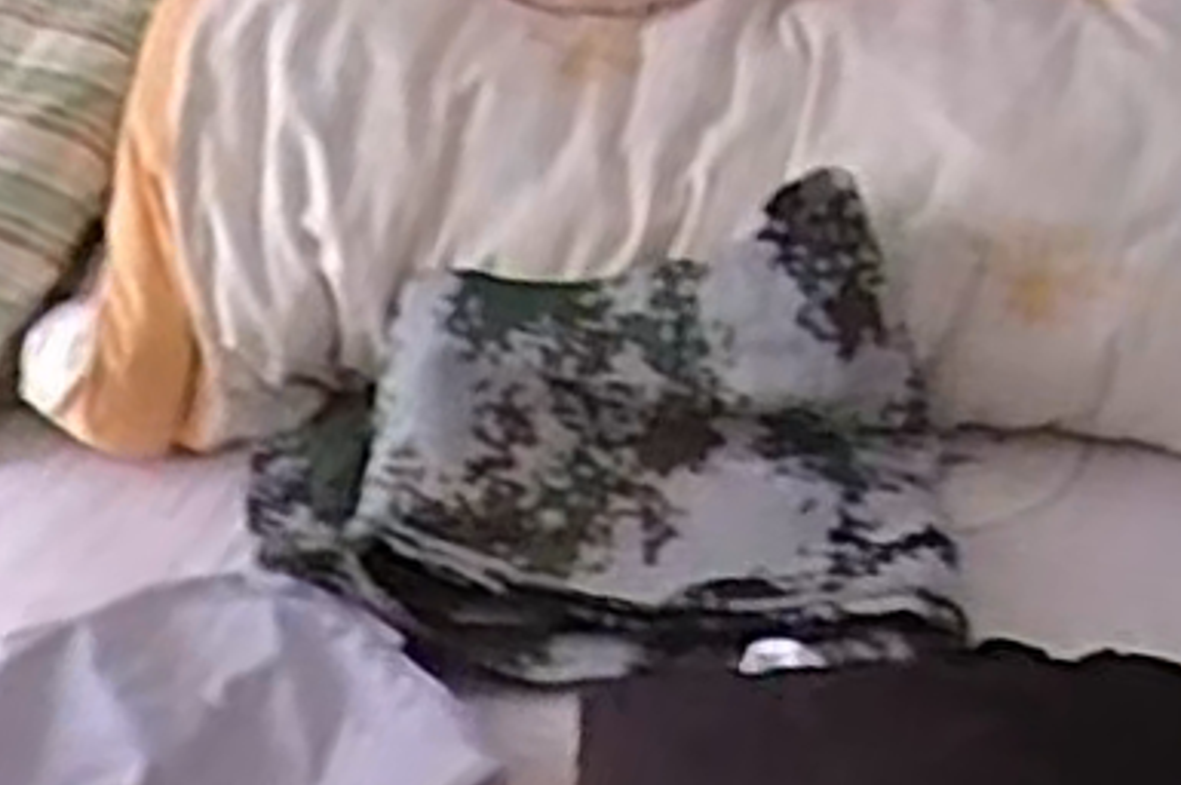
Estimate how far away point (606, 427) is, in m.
0.934
